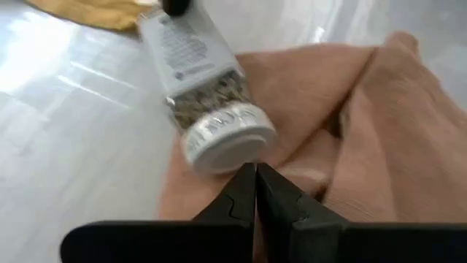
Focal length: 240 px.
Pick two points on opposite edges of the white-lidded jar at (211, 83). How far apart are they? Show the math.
Physical size ~ 4.0 cm
Edges: (165, 100), (243, 72)
Size in pixels = sqrt((243 - 165)**2 + (100 - 72)**2) = 83 px
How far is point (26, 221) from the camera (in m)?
0.139
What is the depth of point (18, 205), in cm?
14.3
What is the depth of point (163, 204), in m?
0.130
